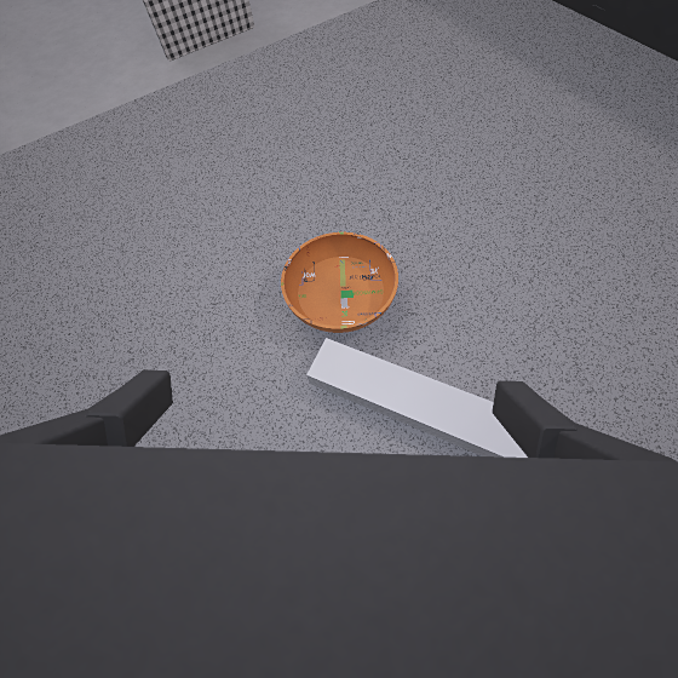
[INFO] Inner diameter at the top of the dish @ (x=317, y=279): 0.079 m
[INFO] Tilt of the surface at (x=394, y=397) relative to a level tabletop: 0°
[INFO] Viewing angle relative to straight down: 27°
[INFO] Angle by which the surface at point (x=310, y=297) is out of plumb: 90°
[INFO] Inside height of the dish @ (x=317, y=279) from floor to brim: 0.017 m
